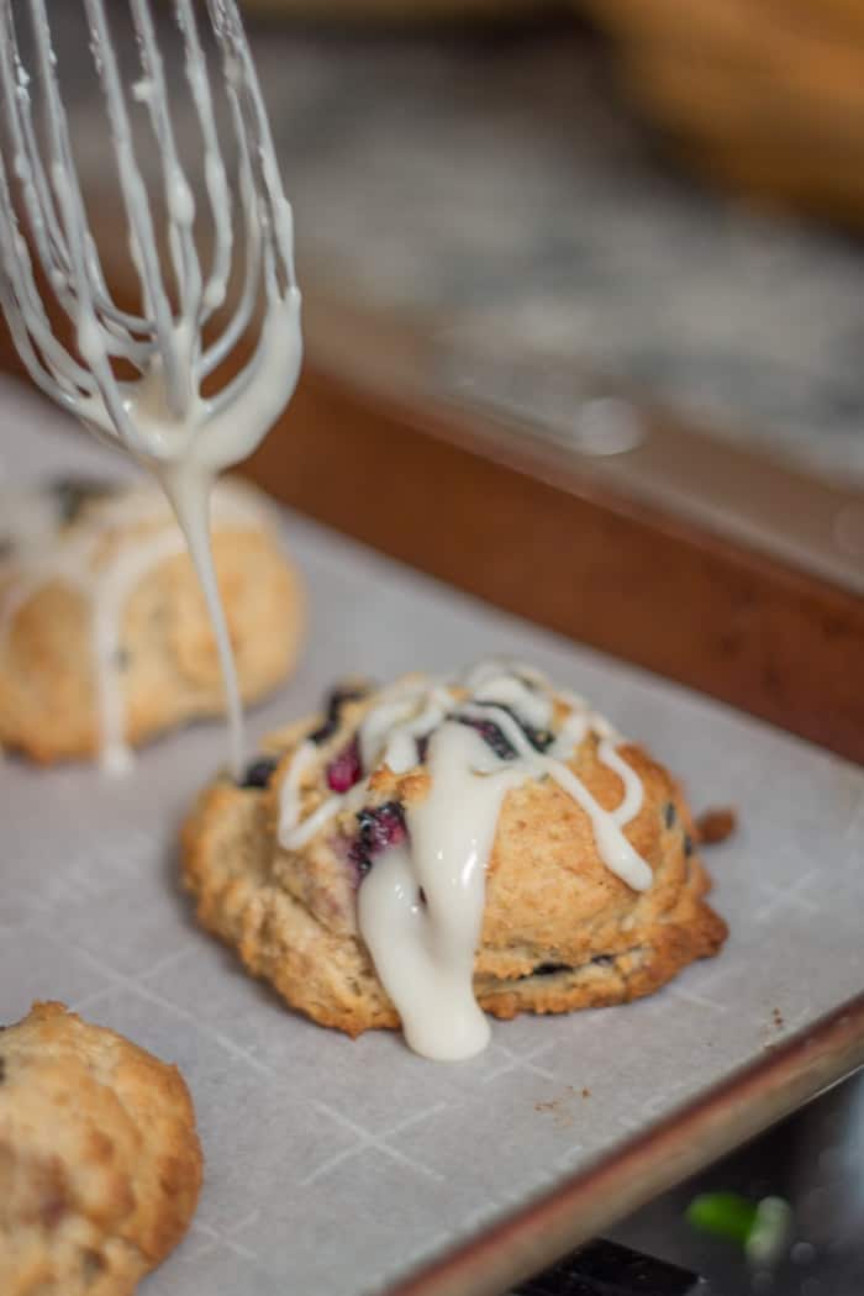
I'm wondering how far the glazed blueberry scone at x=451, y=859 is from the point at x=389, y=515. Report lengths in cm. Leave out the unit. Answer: 16.2
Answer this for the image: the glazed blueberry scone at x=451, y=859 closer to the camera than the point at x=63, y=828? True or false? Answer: True.
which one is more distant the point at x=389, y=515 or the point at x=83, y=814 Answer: point at x=389, y=515
